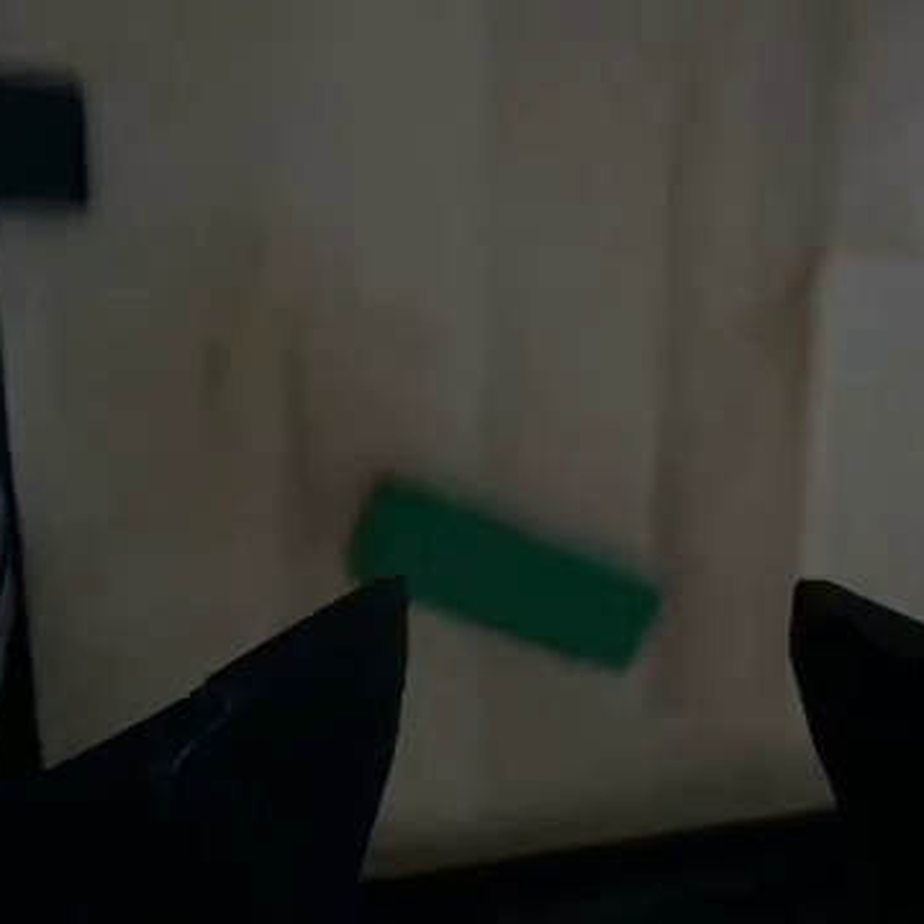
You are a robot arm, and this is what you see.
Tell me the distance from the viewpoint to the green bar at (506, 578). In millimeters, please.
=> I'd say 207 mm.
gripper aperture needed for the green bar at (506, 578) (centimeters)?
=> roughly 2.7 cm
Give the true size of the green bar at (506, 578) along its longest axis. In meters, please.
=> Probably 0.081 m.
